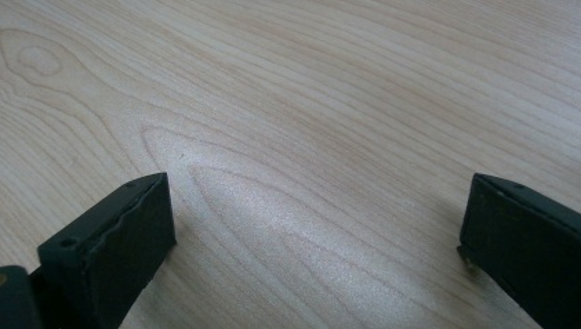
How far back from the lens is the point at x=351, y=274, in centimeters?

9.0 centimeters.

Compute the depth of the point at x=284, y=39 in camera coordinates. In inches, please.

5.3 inches.

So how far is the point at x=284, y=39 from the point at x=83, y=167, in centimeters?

9.6 centimeters.

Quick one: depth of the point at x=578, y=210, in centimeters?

9.8 centimeters.

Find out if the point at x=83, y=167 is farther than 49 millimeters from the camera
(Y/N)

Y.

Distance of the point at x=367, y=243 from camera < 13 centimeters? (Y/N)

Y.

